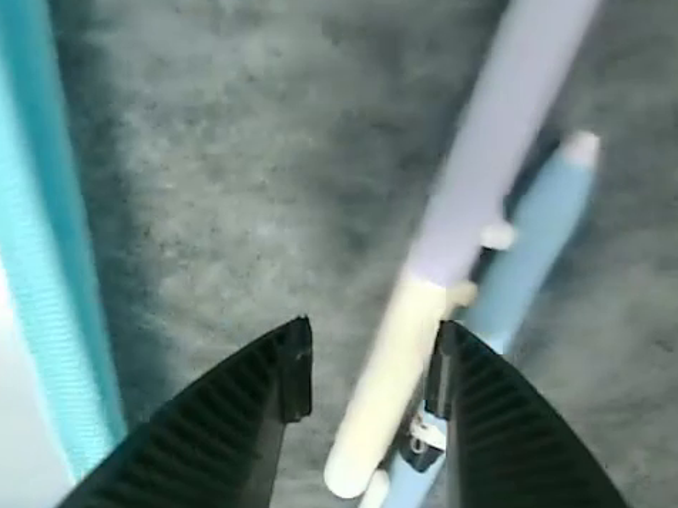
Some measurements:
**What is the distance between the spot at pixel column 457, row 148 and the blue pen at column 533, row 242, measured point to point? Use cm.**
about 2.3 cm

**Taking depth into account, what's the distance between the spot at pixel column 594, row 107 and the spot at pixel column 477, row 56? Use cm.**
about 2.3 cm

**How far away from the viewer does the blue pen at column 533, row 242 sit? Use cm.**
about 11.9 cm

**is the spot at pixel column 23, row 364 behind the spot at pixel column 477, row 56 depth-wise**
yes

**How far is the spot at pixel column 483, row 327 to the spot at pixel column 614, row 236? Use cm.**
about 3.2 cm

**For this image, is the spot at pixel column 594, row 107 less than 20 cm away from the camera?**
yes

